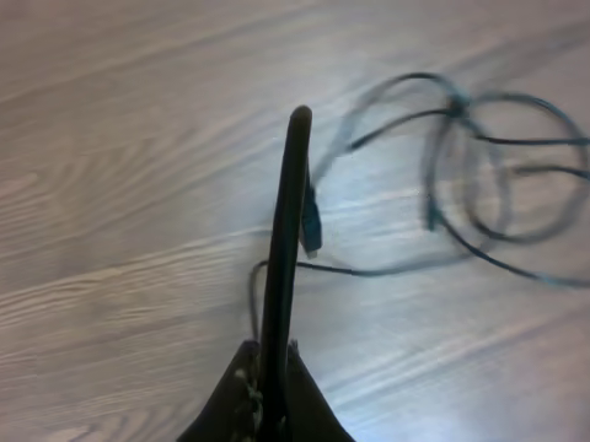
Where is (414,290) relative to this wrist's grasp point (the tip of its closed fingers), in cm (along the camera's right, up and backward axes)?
(12.9, -3.8, -32.4)

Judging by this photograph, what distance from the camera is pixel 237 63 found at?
1.394 ft

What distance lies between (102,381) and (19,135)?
0.288m

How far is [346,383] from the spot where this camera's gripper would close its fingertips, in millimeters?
357

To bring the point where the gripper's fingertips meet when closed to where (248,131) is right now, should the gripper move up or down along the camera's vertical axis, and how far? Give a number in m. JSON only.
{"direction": "up", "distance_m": 0.129}

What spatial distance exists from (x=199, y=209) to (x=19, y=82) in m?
0.252

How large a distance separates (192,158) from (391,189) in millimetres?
213

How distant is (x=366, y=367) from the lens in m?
0.419

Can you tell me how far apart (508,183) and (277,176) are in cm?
23.8

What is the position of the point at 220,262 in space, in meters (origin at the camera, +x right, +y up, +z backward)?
(-0.080, -0.044, -0.422)

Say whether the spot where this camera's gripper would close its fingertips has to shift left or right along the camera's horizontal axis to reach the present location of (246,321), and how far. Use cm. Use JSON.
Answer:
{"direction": "left", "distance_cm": 4.6}

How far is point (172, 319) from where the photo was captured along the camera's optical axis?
1.385 ft

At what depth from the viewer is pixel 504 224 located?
41.9 centimetres

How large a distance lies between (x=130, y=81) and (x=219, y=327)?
0.931ft

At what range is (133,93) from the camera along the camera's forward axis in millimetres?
426

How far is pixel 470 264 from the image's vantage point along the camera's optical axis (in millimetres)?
419

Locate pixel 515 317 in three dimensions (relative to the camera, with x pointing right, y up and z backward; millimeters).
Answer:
(225, -99, -418)

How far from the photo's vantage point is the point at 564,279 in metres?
0.417

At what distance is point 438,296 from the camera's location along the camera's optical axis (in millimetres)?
419

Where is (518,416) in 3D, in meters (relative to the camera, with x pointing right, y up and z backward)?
(0.227, -0.200, -0.416)

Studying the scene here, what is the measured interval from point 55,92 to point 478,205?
47.2cm

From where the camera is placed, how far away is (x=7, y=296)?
425 mm
